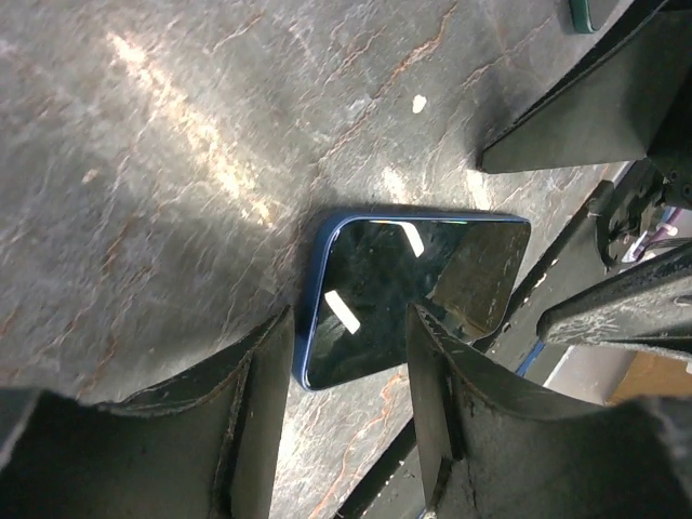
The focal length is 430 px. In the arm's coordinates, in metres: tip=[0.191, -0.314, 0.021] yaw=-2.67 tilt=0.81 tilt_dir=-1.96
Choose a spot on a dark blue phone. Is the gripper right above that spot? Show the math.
Dark blue phone: at (378, 262)
Spot straight below the gripper: (338, 309)
Gap right in the image: about 0.019 m
Gap up in the image: about 0.013 m
Image right, in the arm's axes = (cos(yaw), sin(yaw)) = (cos(-2.67), sin(-2.67)) = (-0.891, -0.454)
Image up, in the arm's axes = (-sin(yaw), cos(yaw)) = (0.454, -0.891)
Move = gap right * image right + gap up * image up = 0.019 * (-0.891, -0.454) + 0.013 * (0.454, -0.891) = (-0.011, -0.020) m
New position = tip + move = (0.191, -0.314) + (-0.011, -0.020) = (0.180, -0.334) m
Length of the move = sqrt((-0.011)^2 + (-0.020)^2) = 0.023 m
Lined up (within 0.02 m)? 0.023 >= 0.02, so no
